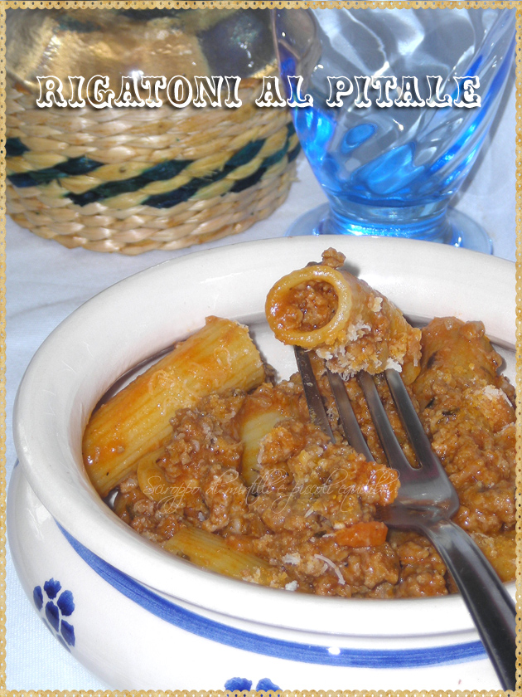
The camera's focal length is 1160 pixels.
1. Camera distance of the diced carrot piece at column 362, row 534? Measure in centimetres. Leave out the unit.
31.0
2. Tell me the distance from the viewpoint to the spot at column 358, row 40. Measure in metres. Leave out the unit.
0.426
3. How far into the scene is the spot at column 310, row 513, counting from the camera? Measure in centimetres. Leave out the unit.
31.8
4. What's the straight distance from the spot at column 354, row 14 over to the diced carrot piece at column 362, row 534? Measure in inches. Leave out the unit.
8.0
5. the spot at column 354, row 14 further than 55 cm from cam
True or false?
false
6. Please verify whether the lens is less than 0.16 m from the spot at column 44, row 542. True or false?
false
